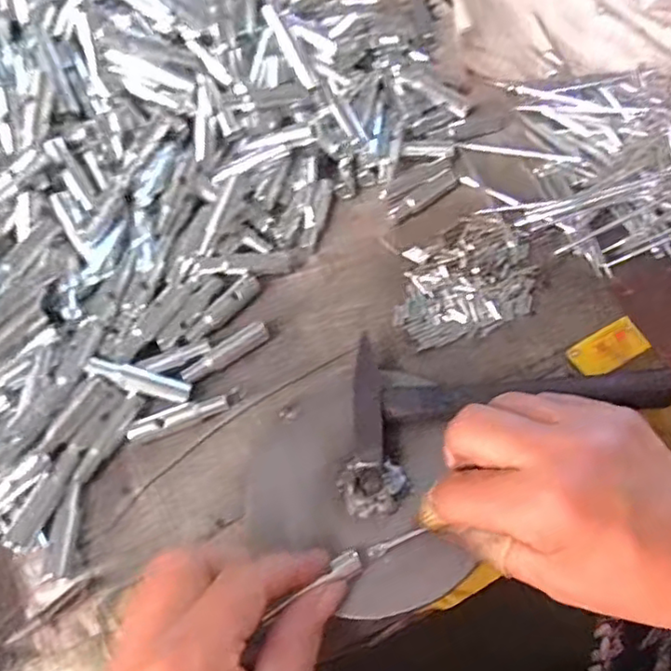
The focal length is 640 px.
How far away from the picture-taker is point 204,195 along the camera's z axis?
1.371 feet

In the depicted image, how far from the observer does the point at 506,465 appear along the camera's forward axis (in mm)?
250

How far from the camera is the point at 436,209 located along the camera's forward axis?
0.413 metres

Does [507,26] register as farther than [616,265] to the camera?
Yes

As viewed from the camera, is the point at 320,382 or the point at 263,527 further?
the point at 320,382

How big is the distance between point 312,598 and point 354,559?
2.6 cm

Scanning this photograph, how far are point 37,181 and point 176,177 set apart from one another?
7.2 cm

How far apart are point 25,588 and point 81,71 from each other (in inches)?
11.38

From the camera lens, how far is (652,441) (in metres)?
0.253

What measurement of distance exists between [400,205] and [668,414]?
207 mm

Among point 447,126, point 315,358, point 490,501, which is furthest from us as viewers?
point 447,126

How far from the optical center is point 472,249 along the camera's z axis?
15.34 inches

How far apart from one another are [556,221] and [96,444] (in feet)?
0.959

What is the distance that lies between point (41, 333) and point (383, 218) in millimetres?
202

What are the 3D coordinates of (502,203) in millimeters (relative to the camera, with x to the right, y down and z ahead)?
(109, -82, 406)

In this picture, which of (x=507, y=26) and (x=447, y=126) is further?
(x=507, y=26)

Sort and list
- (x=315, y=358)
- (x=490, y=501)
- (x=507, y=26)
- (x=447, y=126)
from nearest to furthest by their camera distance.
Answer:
(x=490, y=501) < (x=315, y=358) < (x=447, y=126) < (x=507, y=26)

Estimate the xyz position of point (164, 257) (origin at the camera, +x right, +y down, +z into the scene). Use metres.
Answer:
(-0.093, -0.042, 0.402)

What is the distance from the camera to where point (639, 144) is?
394 millimetres

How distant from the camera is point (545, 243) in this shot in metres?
0.391

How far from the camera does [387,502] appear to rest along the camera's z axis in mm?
313

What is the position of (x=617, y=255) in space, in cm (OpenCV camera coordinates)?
(17.9, -5.0, 38.4)

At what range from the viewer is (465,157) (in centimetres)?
42.8
